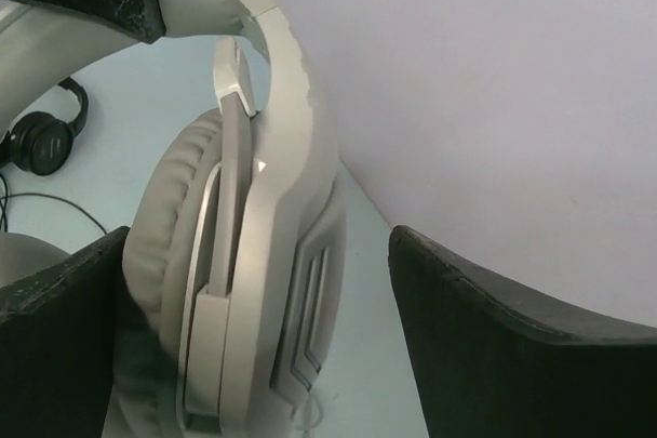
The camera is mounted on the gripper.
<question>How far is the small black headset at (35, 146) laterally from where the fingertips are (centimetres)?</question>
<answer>Something like 24.1 centimetres to the left.</answer>
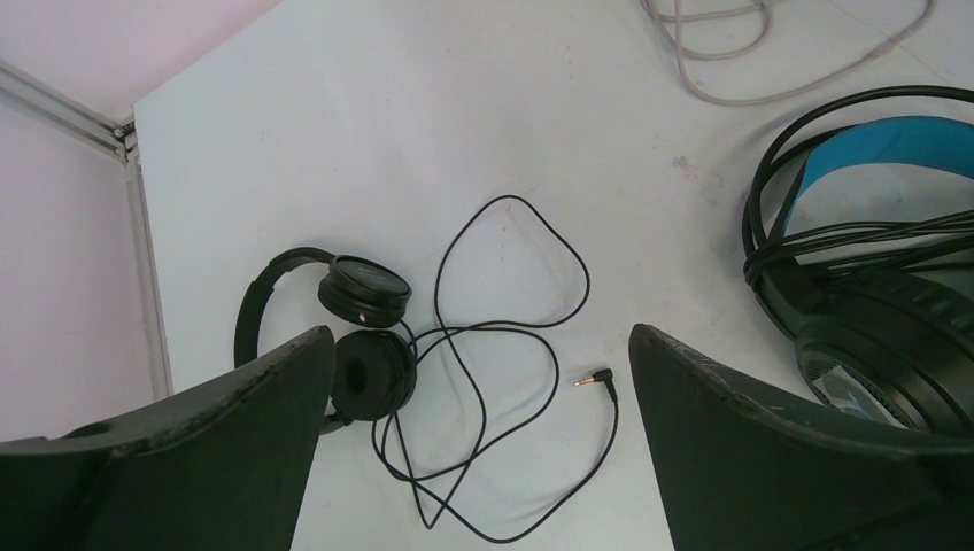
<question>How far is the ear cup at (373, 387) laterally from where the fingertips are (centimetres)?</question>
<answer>Something like 8.3 centimetres to the left.</answer>
